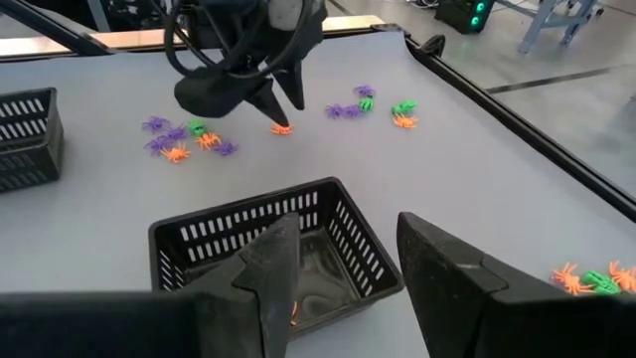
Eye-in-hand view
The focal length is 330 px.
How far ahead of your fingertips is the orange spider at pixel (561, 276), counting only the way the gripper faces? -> Something like 12.7cm.
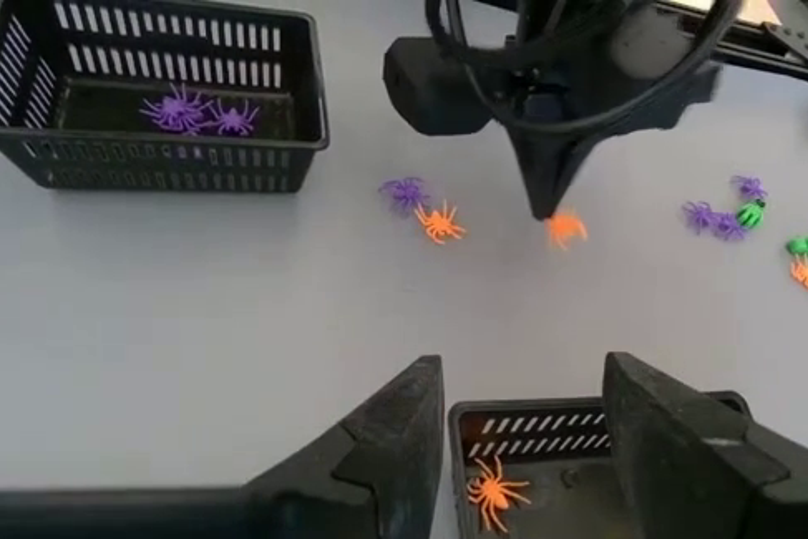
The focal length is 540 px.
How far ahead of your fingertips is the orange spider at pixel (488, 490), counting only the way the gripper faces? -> Something like 10.8cm.
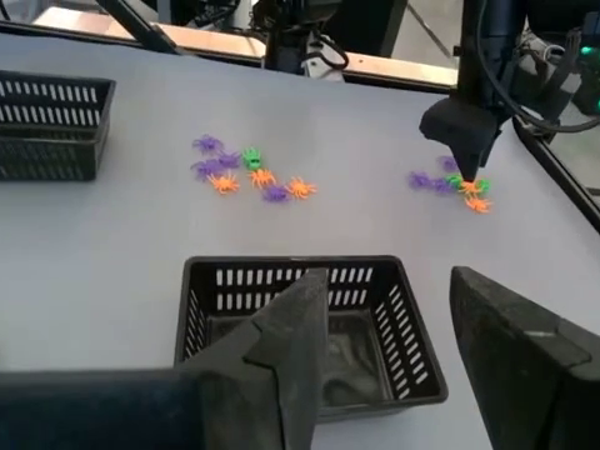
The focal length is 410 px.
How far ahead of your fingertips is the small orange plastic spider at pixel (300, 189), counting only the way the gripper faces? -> Something like 29.1cm.
